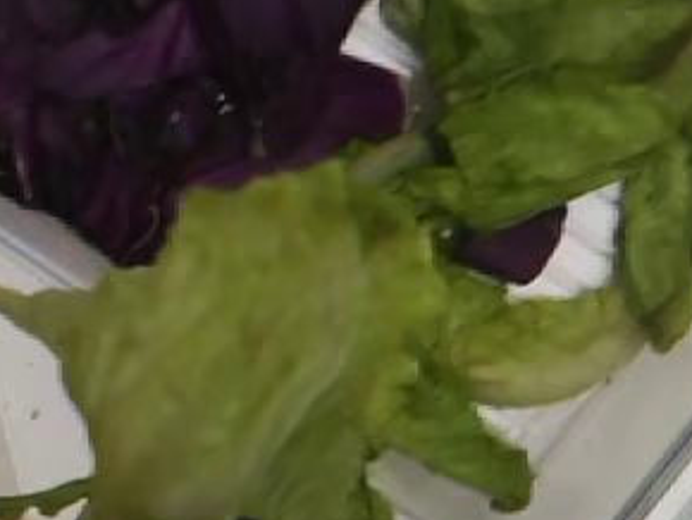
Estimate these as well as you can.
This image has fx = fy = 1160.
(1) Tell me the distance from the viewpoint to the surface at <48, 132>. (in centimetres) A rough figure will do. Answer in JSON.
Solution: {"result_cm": 26}
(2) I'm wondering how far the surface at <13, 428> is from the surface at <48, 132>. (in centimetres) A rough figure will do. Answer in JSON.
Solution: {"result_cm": 8}
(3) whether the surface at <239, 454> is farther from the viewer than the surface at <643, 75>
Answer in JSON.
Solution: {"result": false}
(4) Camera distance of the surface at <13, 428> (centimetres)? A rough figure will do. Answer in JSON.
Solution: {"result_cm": 29}
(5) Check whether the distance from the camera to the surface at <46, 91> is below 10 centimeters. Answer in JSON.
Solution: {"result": false}
